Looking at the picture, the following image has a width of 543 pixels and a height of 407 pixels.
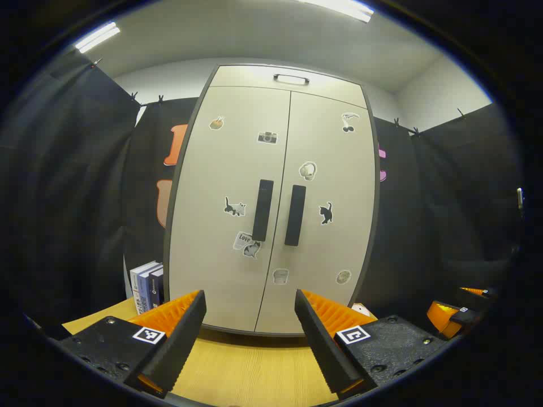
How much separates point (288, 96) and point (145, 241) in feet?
3.499

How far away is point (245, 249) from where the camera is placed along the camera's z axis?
0.412 m

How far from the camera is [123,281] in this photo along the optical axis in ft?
2.536

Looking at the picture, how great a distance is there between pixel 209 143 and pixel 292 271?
41.7cm

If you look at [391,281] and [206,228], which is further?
[391,281]

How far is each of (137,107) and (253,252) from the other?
52.09 inches

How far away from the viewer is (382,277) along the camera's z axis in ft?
2.732

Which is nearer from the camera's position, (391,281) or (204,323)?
(204,323)

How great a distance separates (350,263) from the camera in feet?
1.366

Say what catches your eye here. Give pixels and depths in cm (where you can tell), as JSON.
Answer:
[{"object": "shoe cabinet", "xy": [271, 203], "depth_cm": 41.7}, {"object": "black cat", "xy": [326, 213], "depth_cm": 42.2}, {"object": "wooden counter", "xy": [253, 367]}]

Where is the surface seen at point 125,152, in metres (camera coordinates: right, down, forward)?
(-0.887, -0.367, 0.809)

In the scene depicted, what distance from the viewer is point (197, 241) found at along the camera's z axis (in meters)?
0.403

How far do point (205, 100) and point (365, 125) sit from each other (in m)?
0.483

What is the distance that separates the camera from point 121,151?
76.8 centimetres

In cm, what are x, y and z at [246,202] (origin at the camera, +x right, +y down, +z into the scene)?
(-5.7, -0.4, 41.6)

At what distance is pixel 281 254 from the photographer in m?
0.414

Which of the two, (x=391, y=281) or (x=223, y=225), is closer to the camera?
(x=223, y=225)

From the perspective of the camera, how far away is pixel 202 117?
1.383ft
